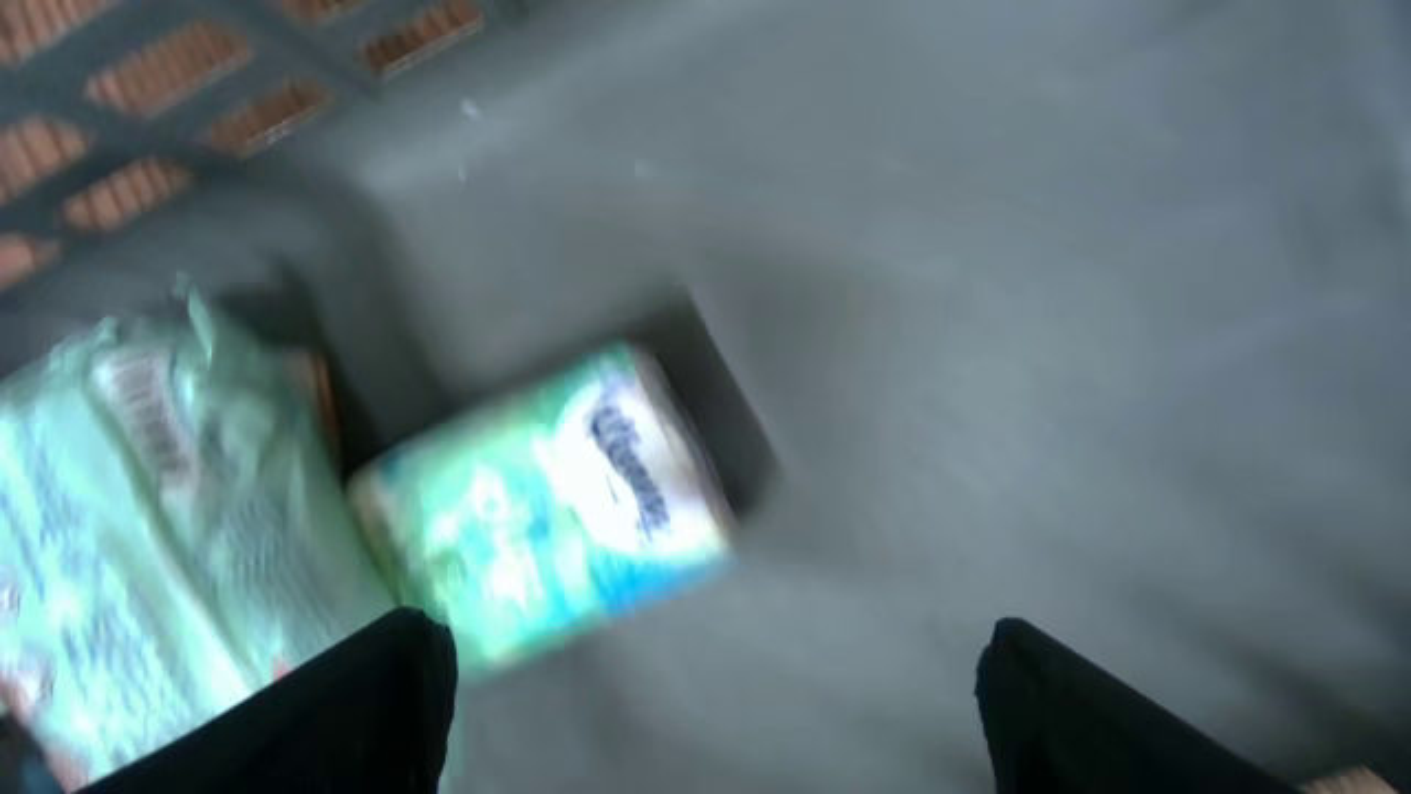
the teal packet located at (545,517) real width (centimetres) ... 7.2
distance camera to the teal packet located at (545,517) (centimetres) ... 15.0
